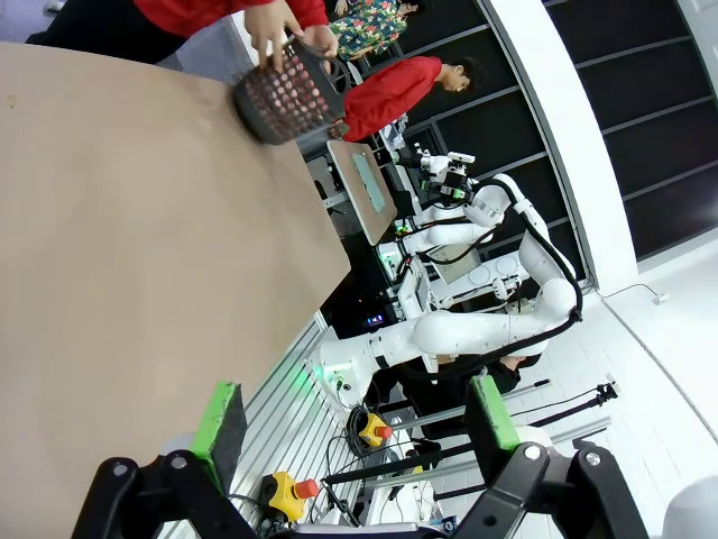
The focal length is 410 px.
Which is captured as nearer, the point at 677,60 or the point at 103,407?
the point at 103,407

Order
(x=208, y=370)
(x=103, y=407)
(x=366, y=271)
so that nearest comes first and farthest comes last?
(x=103, y=407)
(x=208, y=370)
(x=366, y=271)

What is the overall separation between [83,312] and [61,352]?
0.186ft

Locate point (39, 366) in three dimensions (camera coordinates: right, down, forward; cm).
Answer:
(-30.4, 8.6, 29.7)

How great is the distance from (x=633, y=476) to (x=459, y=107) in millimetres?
3530

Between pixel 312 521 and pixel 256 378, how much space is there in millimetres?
444

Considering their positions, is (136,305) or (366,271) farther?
(366,271)

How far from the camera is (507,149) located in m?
3.787

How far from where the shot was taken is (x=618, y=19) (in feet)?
9.348

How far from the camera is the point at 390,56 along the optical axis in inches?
145.05

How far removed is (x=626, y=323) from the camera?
2.856m

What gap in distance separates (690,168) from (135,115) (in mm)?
4636

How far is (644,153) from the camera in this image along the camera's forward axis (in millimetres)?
3204

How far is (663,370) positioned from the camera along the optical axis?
217.8 cm

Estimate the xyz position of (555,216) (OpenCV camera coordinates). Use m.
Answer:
(2.037, -0.616, 3.835)

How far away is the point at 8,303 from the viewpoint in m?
0.283

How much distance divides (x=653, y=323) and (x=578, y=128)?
191.0cm

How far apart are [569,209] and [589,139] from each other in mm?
717

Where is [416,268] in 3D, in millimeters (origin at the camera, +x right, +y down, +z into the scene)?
(390, -47, 2698)

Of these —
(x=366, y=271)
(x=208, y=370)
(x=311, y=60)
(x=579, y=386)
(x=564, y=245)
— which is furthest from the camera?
(x=564, y=245)

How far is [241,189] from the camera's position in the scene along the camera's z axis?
791 mm

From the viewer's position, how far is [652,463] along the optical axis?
5.485 feet

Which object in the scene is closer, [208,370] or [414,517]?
[208,370]
